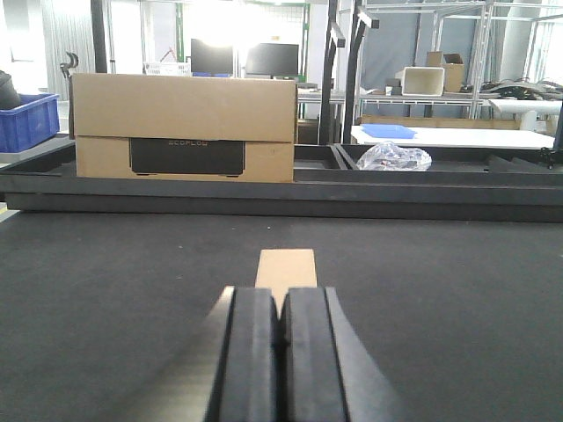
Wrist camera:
the bigger cardboard box near (143,127) width, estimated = 219 millimetres.
the bigger cardboard box near (143,127) estimated length = 467 millimetres.
